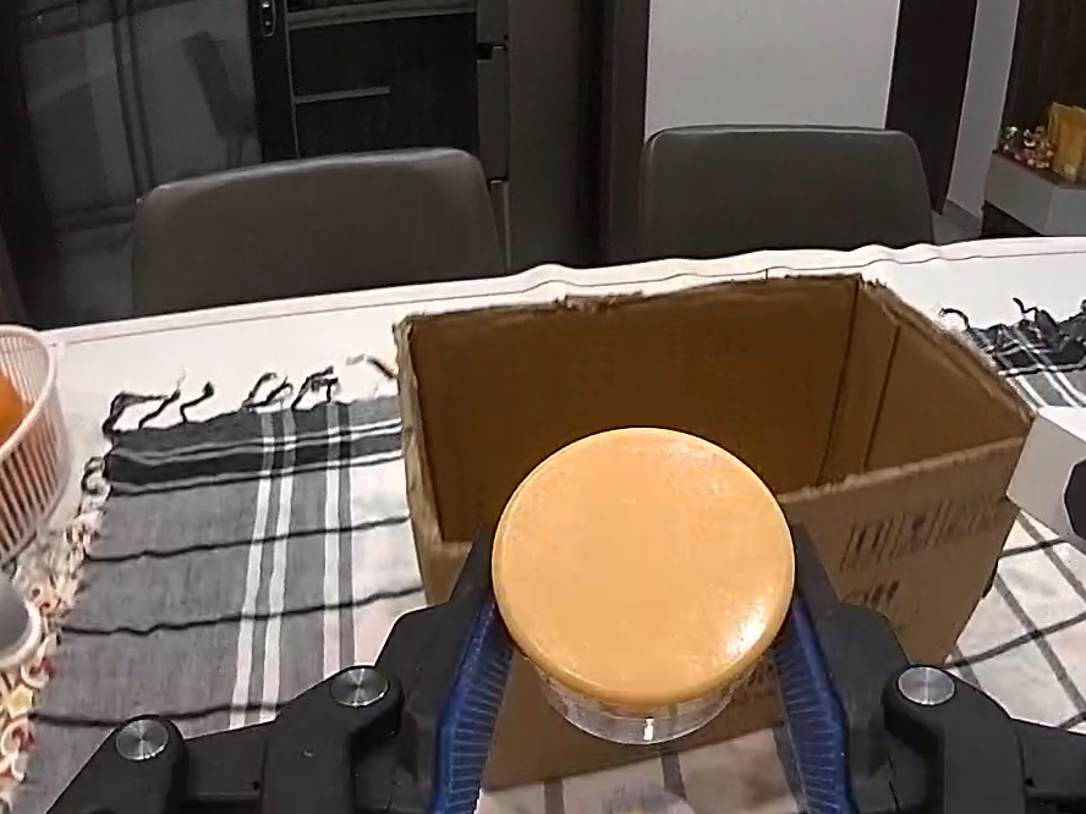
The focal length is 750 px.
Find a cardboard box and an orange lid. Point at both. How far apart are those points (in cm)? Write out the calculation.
Cardboard box: at (882, 433), depth: about 37.5 cm
Orange lid: at (645, 571), depth: about 9.3 cm
Gap in the image plane: about 12.6 cm
Depth gap = 37.5 - 9.3 = 28.2 cm
Distance = sqrt(gap in the image plane^2 + depth gap^2) = sqrt(12.6^2 + 28.2^2) = 30.9 cm
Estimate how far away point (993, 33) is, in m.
2.60
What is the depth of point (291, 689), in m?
0.31
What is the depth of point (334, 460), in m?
0.46
